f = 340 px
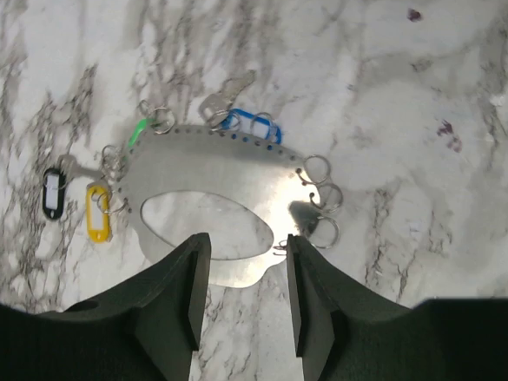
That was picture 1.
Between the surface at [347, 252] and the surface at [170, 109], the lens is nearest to the surface at [347, 252].
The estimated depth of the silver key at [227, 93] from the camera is 10.4 inches.
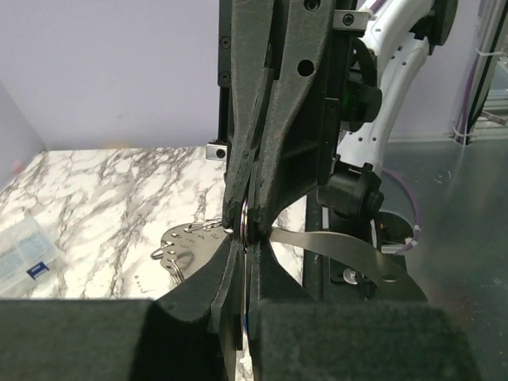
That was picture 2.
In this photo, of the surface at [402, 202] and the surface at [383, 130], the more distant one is the surface at [402, 202].
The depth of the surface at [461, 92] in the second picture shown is 26.6 inches.
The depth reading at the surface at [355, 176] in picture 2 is 18.0 inches.
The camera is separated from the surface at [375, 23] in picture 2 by 14.2 inches.
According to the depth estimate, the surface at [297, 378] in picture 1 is 9.6 inches from the camera.
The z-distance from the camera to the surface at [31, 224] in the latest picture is 25.5 inches.
